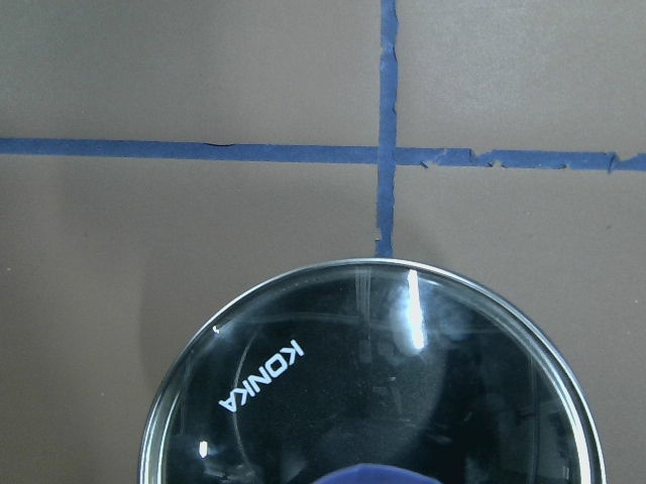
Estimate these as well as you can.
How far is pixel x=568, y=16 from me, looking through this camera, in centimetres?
around 26.3 centimetres
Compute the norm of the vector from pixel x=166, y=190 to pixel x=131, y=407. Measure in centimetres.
around 12.9 centimetres
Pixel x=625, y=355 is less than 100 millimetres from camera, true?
no
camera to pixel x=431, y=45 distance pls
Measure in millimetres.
around 266 millimetres
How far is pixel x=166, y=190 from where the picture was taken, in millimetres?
around 274 millimetres
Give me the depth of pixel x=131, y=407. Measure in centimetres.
around 27.4 centimetres
